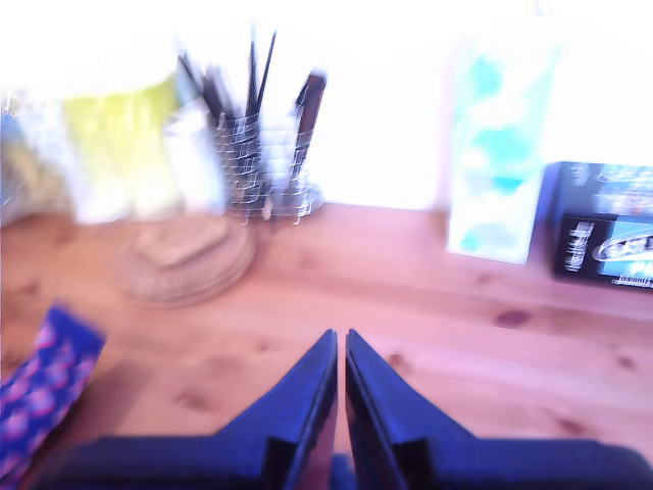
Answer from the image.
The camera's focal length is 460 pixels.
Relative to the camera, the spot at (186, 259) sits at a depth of 60 centimetres.
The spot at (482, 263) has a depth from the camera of 60 centimetres.
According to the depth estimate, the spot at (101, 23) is 74 centimetres from the camera.
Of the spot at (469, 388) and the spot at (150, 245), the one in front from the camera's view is the spot at (469, 388).
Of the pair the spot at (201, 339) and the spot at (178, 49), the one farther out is the spot at (178, 49).
